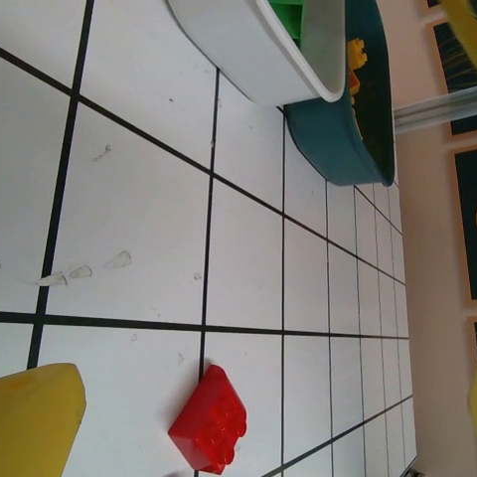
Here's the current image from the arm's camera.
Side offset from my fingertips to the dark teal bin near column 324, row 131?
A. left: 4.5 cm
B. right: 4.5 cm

B.

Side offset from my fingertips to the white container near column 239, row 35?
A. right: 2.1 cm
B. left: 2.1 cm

B.

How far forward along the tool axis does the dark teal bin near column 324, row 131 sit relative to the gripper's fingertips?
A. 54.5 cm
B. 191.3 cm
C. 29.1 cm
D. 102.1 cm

C.

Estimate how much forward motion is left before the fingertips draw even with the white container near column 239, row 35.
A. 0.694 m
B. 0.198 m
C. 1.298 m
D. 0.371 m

B.

